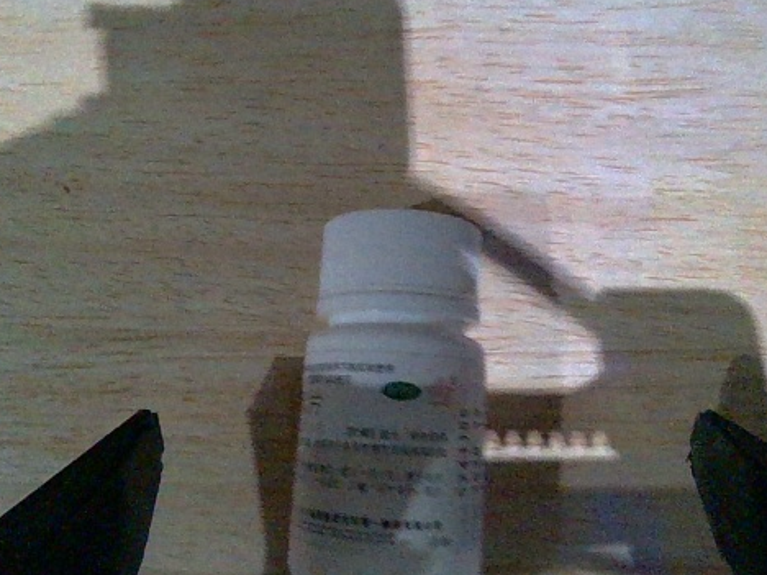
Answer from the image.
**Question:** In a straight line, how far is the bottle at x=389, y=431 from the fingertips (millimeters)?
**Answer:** About 9 mm.

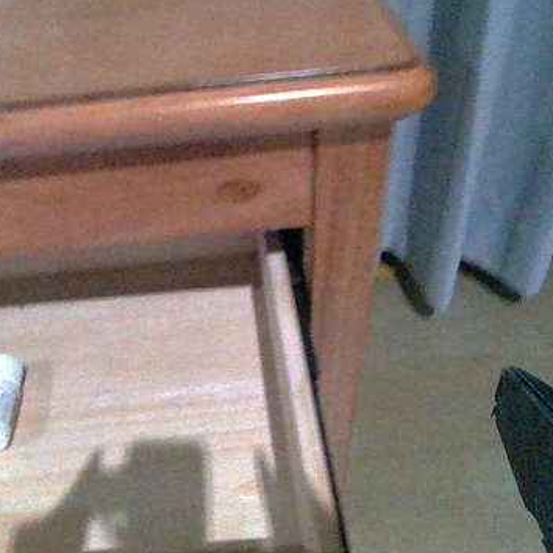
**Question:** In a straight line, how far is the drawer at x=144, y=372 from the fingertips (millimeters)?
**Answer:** About 335 mm.

